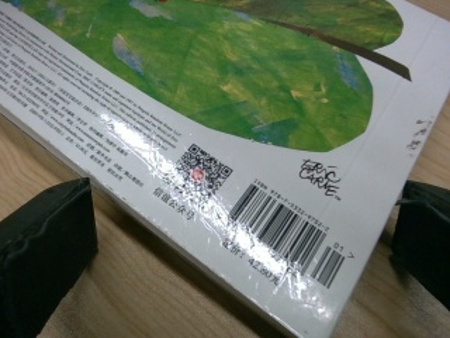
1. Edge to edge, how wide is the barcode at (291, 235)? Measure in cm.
It's about 1.2 cm across.
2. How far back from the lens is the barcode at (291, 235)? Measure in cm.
Depth: 8.3 cm.
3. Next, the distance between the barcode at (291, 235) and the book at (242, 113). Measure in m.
Estimated: 0.042 m.
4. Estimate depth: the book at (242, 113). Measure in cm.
Depth: 10.0 cm.
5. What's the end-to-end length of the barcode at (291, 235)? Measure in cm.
It's about 2.5 cm long.
